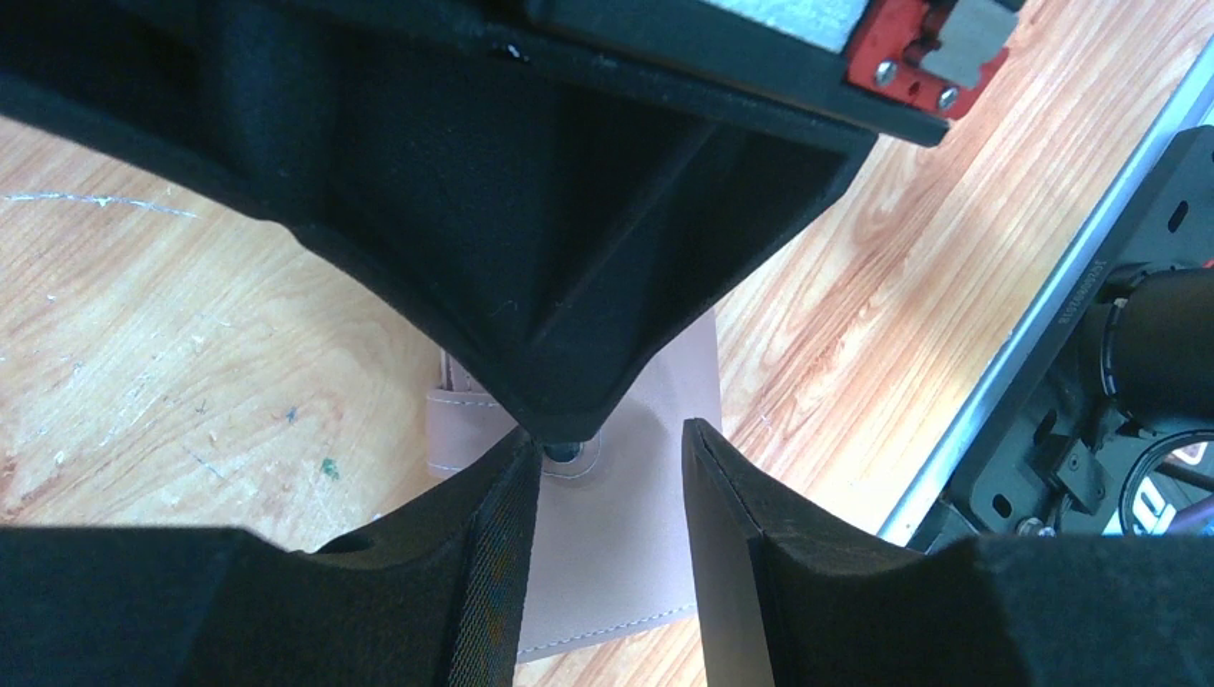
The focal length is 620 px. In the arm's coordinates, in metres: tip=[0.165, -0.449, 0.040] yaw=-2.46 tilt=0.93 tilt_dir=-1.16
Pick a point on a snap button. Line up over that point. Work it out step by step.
Snap button: at (567, 460)
Spot straight below the gripper: (579, 414)
Gap right in the picture: about -0.004 m
Gap up in the picture: about -0.013 m
Picture right, in the arm's axes = (cos(yaw), sin(yaw)) = (cos(-2.46), sin(-2.46)) = (-0.777, -0.630)
Picture up, in the arm's axes = (-sin(yaw), cos(yaw)) = (0.630, -0.777)
Move = gap right * picture right + gap up * picture up = -0.004 * (-0.777, -0.630) + (-0.013) * (0.630, -0.777) = (-0.005, 0.013) m
Goal = tip + move = (0.165, -0.449) + (-0.005, 0.013) = (0.160, -0.436) m
Length of the move = sqrt((-0.005)^2 + 0.013^2) = 0.014 m
Lined up before the move (within 0.02 m)? 0.014 < 0.02, so yes
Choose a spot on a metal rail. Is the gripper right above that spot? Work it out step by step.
Metal rail: at (1031, 358)
Spot straight below the gripper: (579, 414)
Gap right in the picture: about 0.180 m
Gap up in the picture: about 0.019 m
Picture right, in the arm's axes = (cos(yaw), sin(yaw)) = (cos(-2.46), sin(-2.46)) = (-0.777, -0.630)
Picture up, in the arm's axes = (-sin(yaw), cos(yaw)) = (0.630, -0.777)
Move = gap right * picture right + gap up * picture up = 0.180 * (-0.777, -0.630) + 0.019 * (0.630, -0.777) = (-0.128, -0.128) m
Goal = tip + move = (0.165, -0.449) + (-0.128, -0.128) = (0.037, -0.577) m
Length of the move = sqrt((-0.128)^2 + (-0.128)^2) = 0.181 m
Lined up (within 0.02 m)? 0.181 >= 0.02, so no
